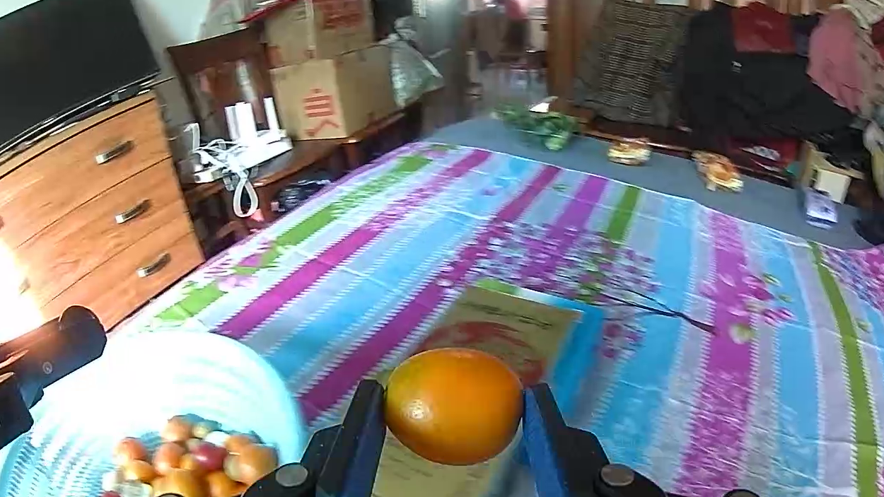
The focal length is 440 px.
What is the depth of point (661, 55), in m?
1.482
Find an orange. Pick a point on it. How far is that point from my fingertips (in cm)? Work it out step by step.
Where the fingertips would meet: at (458, 402), depth ~ 12.9 cm
Orange: at (453, 404), depth ~ 10.9 cm
Ahead = object depth - fingertip depth = 10.9 - 12.9 = -2.0 cm
Right of the fingertips ~ -0.1 cm
Down from the fingertips ~ -0.5 cm
Straight-line distance = sqrt(ahead**2 + right**2 + down**2) = sqrt((-2.0)**2 + (-0.1)**2 + (-0.5)**2) = 2.1 cm
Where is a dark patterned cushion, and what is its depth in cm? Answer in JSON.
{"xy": [634, 44], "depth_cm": 154.2}
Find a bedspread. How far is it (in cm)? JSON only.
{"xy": [775, 398], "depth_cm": 43.0}
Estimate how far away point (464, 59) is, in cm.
272.2
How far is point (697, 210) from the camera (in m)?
0.826
